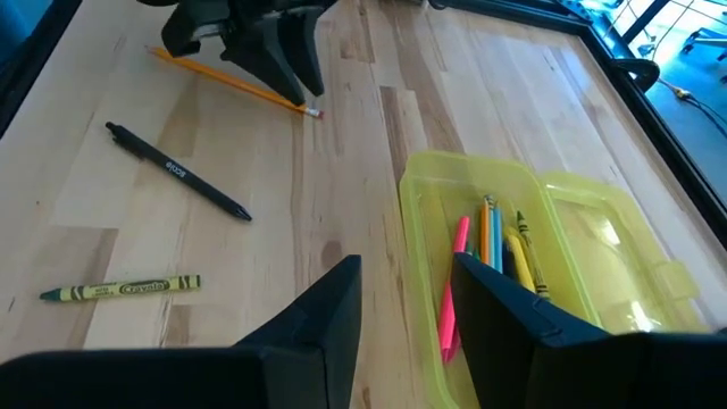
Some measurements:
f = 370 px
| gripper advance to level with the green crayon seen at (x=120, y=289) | 11.0 cm |
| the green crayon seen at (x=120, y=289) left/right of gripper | Left |
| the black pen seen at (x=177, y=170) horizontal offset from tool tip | 16.7 cm to the left |
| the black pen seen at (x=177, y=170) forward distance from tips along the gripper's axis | 19.1 cm |
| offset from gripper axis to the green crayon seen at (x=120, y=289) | 17.5 cm to the left and 8.0 cm down |
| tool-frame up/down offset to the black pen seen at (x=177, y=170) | 2.1 cm down |
